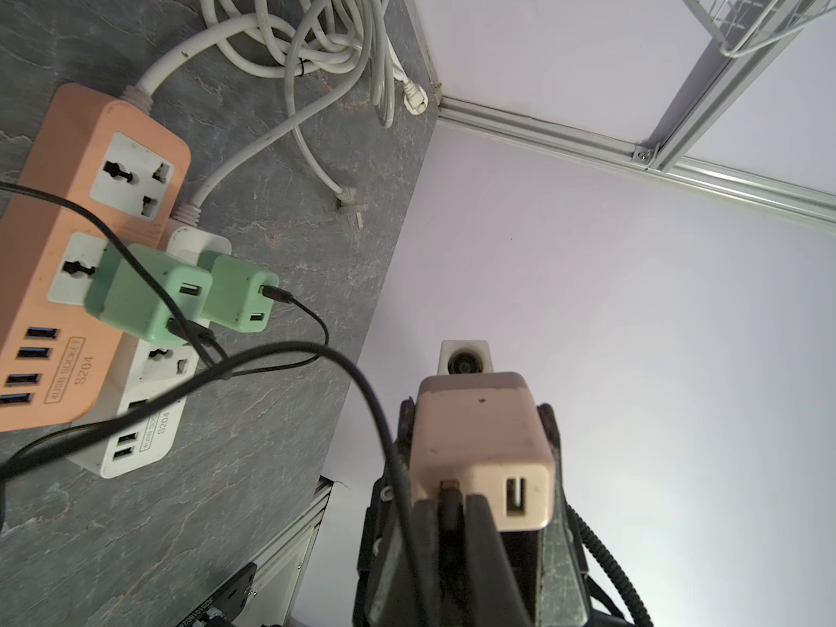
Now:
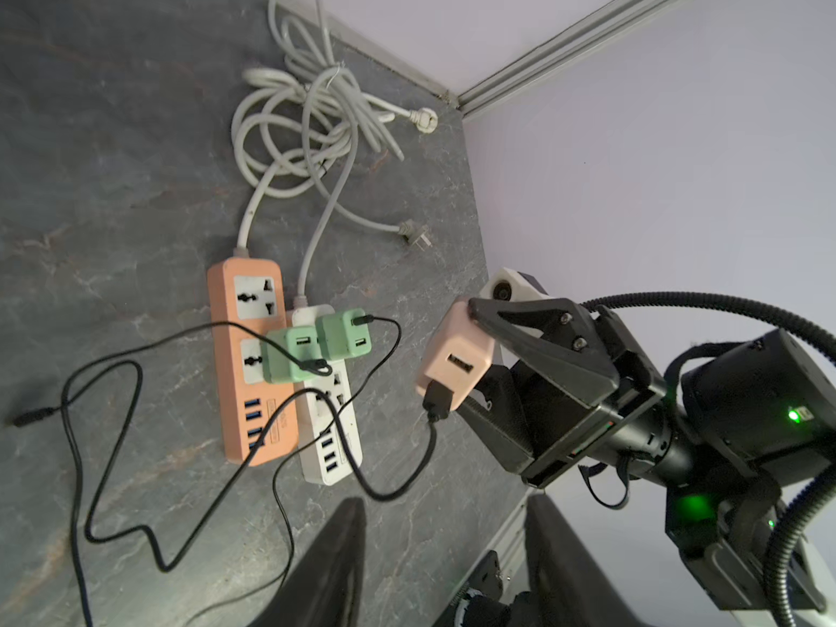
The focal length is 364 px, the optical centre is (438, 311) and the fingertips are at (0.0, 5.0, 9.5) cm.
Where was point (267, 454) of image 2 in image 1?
[25, 417]
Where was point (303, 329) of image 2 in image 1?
[195, 270]
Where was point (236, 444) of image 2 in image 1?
out of view
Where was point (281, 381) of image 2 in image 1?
[119, 325]
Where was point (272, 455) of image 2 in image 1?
[32, 421]
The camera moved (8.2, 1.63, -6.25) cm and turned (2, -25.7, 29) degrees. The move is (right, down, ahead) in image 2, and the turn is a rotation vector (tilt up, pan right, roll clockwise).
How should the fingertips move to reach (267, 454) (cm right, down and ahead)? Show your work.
Match in image 1: (25, 417)
Lens distortion: small
Without the rotation = (25, 417) rotated by (-2, 25.7, -29) degrees = (348, 509)
Parallax in x = 348 − 267 = 81 px
Pixels from centre = 348 − 438 = -90 px
Depth = (focal length × move right − pixels from centre × move ahead) / parallax = (364 × 8.2 − (-90) × (-6.25)) / 81 = (2984.8 − 562.5) / 81 = 2422.3 / 81 = 29.9 cm
Right of the camera ≈ -14.1 cm
Down from the camera ≈ 11.0 cm
From the fingertips = (right, down, depth) − fingertips = (-14.1, 11.0, 29.9) − (0.0, 5.0, 9.5) = (-14.1, 6.0, 20.4) cm
Would closing now pinch that exact spot? no
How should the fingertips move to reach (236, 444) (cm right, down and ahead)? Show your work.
Match in image 1: out of view, so can't triangulate
Depth ≈ 29.0 cm
Right of the camera ≈ -16.2 cm
Down from the camera ≈ 10.0 cm
From the fingertips = (right, down, depth) − fingertips = (-16.2, 10.0, 29.0) − (0.0, 5.0, 9.5) = (-16.2, 5.0, 19.5) cm
Would closing now pinch that exact spot? no
